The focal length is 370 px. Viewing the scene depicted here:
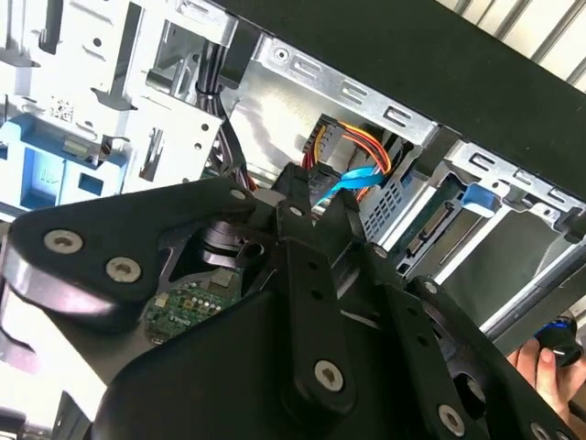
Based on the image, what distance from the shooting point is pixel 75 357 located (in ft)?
0.198

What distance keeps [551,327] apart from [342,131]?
0.409 meters

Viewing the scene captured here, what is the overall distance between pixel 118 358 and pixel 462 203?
6.96 inches

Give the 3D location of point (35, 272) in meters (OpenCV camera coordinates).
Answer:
(-0.043, 0.009, 0.061)

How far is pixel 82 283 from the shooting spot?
0.062 m

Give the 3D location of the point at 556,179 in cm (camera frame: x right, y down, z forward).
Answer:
(12.1, -1.8, 16.3)

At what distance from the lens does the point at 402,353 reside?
3.12 inches

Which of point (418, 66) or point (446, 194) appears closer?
point (418, 66)

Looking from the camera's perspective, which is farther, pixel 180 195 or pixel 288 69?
pixel 288 69

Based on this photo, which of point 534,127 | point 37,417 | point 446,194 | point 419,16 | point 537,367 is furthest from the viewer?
point 537,367

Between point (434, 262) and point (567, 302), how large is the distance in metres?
0.075

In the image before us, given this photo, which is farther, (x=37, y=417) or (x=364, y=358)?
(x=37, y=417)

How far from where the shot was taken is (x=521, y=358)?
428 mm

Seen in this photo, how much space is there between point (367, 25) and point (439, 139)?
0.059m

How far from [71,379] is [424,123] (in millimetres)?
150

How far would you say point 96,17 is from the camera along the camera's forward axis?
0.144 m

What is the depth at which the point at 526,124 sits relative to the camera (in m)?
0.150

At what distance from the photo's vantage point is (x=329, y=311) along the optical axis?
7.8cm

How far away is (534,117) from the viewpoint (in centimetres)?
14.9

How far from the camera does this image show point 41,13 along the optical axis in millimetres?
143

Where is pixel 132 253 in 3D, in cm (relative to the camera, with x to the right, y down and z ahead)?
(-3.2, 0.7, 7.2)

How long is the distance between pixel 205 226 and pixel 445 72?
0.110 metres

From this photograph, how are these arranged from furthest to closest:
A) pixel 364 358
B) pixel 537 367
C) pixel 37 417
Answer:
pixel 537 367 > pixel 37 417 > pixel 364 358
